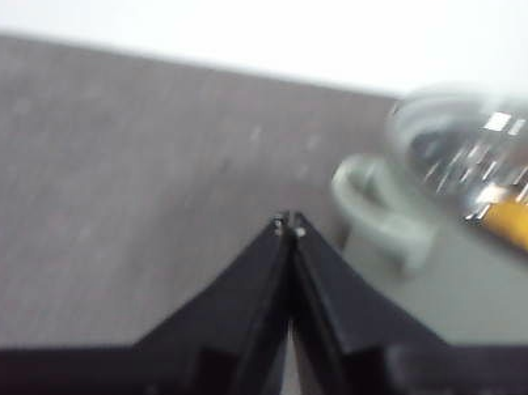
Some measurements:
The in-plane displacement between the gripper axis and the steamer seen at (474, 270) amounts to 3.4 inches right and 3.8 inches down.
Laterally, the lid seen at (516, 156) lies away from the gripper tips by 6.7 inches right.
To be level with the steamer seen at (474, 270), the gripper must still advance 4.8 inches.
